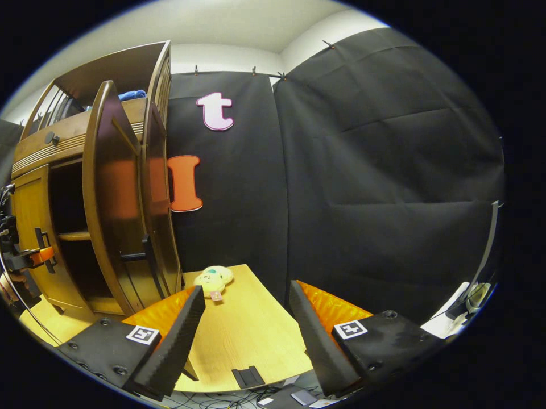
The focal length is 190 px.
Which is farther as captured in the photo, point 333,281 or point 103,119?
point 333,281

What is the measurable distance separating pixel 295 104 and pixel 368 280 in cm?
115.8

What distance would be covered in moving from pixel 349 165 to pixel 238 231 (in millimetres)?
709

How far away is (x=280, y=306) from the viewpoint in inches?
22.60

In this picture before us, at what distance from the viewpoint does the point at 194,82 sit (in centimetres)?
83.3

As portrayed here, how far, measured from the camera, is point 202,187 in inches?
36.08

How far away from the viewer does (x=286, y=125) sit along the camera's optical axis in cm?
105.2

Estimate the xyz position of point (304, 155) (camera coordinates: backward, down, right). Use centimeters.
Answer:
(-98.0, -31.1, 18.4)

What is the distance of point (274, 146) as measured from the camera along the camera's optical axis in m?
1.05

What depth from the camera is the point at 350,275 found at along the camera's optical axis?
28.93 inches

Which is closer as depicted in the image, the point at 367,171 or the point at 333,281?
the point at 367,171

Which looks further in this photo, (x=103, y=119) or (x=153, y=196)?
(x=153, y=196)

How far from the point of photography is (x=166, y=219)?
0.60m

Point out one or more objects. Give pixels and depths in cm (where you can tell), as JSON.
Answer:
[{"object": "small plush toy", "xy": [212, 278], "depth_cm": 68.2}, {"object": "cabinet", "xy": [47, 147]}, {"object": "light wooden table", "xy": [246, 335], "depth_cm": 41.3}]

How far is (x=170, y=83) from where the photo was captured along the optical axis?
2.399 feet

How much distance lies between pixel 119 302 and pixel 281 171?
1047 mm

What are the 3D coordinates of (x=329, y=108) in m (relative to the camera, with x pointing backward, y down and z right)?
(-0.785, -0.551, 0.313)

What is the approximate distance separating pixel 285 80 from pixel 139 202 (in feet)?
4.33
